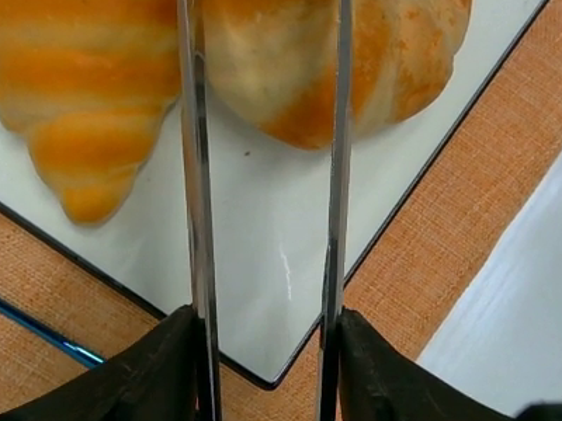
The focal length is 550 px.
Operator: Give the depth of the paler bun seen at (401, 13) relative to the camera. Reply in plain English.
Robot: Estimated at 18.3 centimeters.
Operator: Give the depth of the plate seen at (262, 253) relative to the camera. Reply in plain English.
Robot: Estimated at 21.9 centimeters.
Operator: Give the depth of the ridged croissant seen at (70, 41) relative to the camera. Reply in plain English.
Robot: Estimated at 17.4 centimeters.
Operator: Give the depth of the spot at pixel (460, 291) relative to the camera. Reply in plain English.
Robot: Estimated at 24.1 centimeters.
